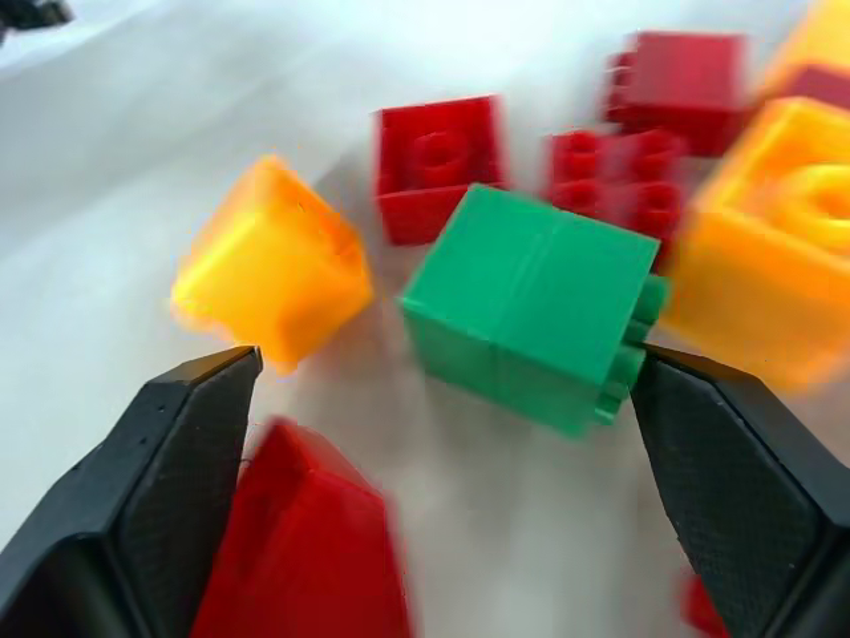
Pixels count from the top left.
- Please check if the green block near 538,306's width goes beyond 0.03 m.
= Yes.
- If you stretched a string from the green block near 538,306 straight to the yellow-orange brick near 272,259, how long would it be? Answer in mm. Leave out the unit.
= 53
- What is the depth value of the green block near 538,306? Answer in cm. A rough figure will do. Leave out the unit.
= 9
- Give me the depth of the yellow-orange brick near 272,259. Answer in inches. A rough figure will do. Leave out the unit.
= 4
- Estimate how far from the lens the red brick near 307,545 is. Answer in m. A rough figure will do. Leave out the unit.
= 0.08
